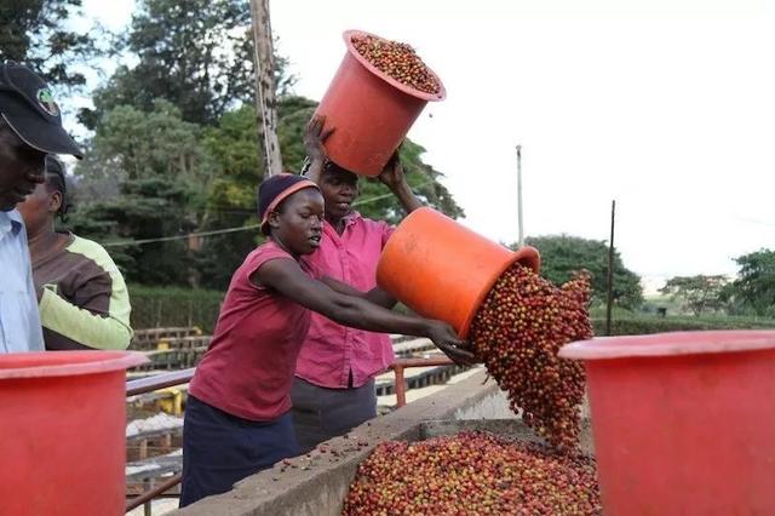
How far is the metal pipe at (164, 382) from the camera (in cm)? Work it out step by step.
Edge pixels: (125, 390), (194, 373)
Physical span ≈ 26.5 cm
Span in pixels = √((194 - 125)² + (390 - 373)²) = 71 px
Focal length ≈ 950 px
Depth = focal length · physical span / span in pixels = 950 · 26.5 / 71 = 354.6 cm
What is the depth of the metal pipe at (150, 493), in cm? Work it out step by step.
Edge pixels: (125, 513), (180, 481)
Physical span ≈ 26.2 cm
Span in pixels = √((180 - 125)² + (513 - 481)²) = 64 px
Depth = focal length · physical span / span in pixels = 950 · 26.2 / 64 = 388.9 cm
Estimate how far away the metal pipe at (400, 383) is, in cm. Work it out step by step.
Edge pixels: (398, 362), (401, 407)
Physical span ≈ 23.9 cm
Span in pixels = √((401 - 398)² + (407 - 362)²) = 45 px
Depth = focal length · physical span / span in pixels = 950 · 23.9 / 45 = 504.6 cm
